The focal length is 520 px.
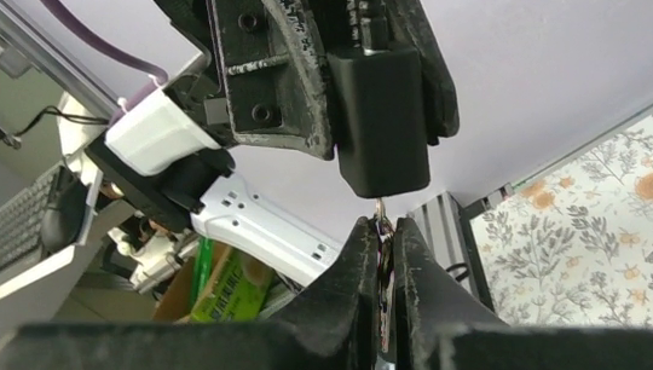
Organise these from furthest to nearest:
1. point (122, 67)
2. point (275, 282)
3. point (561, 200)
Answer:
point (275, 282) > point (122, 67) > point (561, 200)

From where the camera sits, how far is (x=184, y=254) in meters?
1.42

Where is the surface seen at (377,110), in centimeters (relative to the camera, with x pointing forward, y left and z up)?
(10.6, -1.1, 1.5)

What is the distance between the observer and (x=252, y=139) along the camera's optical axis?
175 millimetres

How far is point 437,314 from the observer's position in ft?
0.26

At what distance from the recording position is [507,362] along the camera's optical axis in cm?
3.2

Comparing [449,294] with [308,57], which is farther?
[308,57]

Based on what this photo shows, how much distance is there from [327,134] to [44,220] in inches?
28.01

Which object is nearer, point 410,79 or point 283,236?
point 410,79

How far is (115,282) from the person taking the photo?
9.920 ft

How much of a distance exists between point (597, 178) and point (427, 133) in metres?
0.59

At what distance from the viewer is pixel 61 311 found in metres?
2.62

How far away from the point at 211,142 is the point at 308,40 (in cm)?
29.3

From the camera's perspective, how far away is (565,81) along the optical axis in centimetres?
70.8

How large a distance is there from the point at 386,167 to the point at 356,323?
0.04m

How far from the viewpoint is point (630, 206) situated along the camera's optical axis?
0.55 metres

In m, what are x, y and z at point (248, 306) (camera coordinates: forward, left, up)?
(0.937, 0.131, -0.210)

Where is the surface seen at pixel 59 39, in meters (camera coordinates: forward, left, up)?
(0.730, 0.350, 0.194)

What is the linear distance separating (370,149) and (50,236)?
701mm

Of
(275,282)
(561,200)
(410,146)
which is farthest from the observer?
(275,282)

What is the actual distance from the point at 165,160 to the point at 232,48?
328 millimetres

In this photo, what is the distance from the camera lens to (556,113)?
736 mm

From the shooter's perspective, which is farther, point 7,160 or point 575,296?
point 7,160
